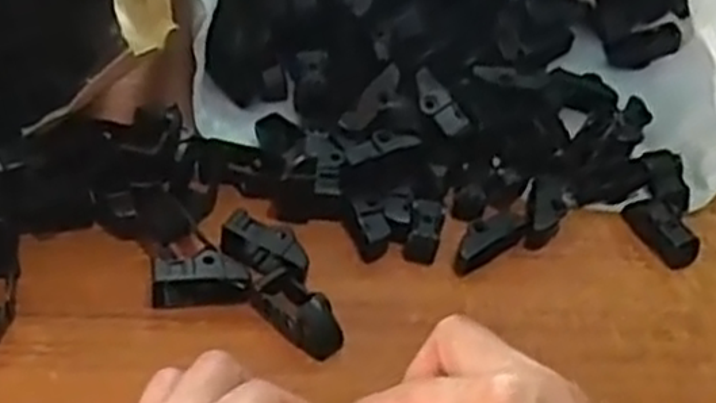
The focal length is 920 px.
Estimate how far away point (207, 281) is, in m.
0.452
